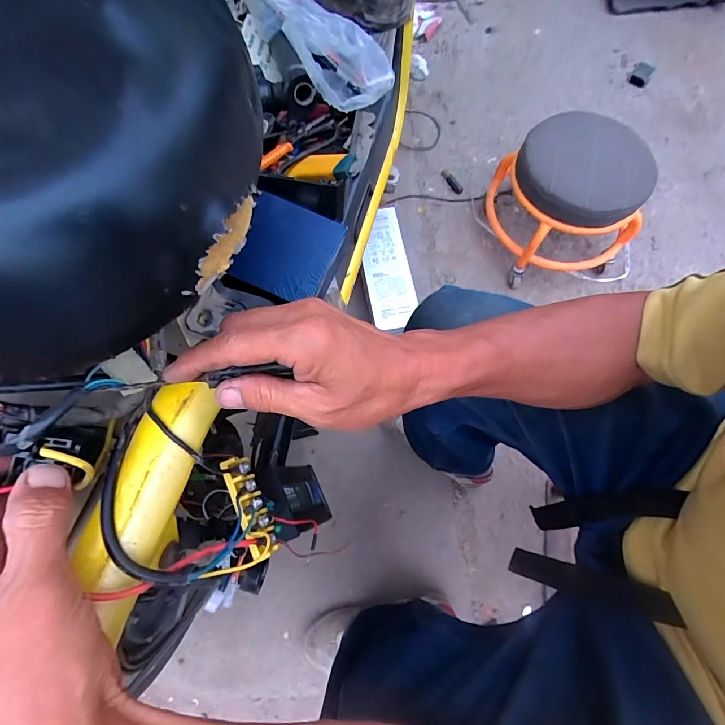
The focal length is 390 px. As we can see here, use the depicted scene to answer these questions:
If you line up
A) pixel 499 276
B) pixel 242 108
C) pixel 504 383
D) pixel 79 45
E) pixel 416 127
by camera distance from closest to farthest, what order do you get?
pixel 79 45 < pixel 242 108 < pixel 504 383 < pixel 499 276 < pixel 416 127

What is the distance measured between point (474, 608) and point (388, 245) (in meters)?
0.77

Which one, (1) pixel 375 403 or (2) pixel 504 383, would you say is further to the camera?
(2) pixel 504 383

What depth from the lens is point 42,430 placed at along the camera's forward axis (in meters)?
0.21

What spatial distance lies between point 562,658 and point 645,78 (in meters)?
1.56

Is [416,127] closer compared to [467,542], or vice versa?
[467,542]

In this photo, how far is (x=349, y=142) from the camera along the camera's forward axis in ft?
1.86

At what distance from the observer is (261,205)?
421mm

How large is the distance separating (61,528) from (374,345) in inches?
7.25

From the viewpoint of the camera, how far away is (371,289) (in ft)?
2.86

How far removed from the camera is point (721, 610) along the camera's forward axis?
24.2 centimetres

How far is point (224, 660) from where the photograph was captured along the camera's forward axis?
69.0 cm

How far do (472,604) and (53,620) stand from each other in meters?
0.75

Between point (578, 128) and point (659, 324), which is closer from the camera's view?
point (659, 324)

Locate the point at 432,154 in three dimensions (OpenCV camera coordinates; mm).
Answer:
(193, -572, 1063)

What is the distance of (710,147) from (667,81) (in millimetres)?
276

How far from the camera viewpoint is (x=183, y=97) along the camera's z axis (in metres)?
0.18

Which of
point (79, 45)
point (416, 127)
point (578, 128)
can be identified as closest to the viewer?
point (79, 45)

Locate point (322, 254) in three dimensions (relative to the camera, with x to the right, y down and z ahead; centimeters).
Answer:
(-4.5, -11.9, 42.7)

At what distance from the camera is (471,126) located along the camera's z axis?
1.08 m

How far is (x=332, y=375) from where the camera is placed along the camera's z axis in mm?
227

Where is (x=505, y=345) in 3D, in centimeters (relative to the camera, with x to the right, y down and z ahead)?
(10.5, -1.3, 28.6)

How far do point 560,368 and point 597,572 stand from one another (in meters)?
0.24
